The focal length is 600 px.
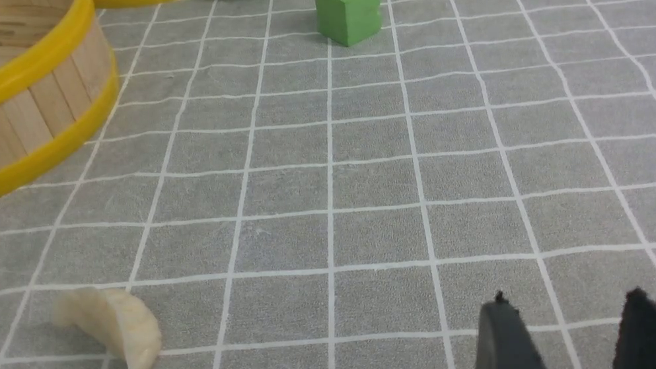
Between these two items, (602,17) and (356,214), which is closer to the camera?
(356,214)

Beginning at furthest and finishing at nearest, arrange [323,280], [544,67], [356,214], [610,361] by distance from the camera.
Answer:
1. [544,67]
2. [356,214]
3. [323,280]
4. [610,361]

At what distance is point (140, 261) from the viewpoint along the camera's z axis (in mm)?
300

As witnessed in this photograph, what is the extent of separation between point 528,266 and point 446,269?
0.121 ft

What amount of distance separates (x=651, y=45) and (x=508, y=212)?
19.3cm

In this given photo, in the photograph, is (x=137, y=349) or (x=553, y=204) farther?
(x=553, y=204)

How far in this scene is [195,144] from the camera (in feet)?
1.203

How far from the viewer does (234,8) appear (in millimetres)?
497

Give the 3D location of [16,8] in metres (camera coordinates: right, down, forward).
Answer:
(-0.237, -0.133, 0.462)

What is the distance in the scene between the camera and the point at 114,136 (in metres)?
0.381

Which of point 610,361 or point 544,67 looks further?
point 544,67

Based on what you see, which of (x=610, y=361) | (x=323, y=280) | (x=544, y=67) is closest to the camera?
(x=610, y=361)

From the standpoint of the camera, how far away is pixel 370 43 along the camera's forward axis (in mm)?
438

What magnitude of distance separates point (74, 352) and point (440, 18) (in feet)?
1.122

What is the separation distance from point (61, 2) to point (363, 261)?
1.033ft

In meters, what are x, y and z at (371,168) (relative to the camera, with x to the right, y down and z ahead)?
(0.025, -0.009, 0.336)

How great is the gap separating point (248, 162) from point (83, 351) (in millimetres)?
138

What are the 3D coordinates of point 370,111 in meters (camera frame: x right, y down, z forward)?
(0.026, -0.046, 0.375)

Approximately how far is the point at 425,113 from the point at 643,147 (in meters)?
0.122

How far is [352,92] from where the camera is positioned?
393mm

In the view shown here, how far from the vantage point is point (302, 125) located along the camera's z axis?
372 mm

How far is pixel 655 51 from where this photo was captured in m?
0.397

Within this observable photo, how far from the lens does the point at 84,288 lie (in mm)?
265
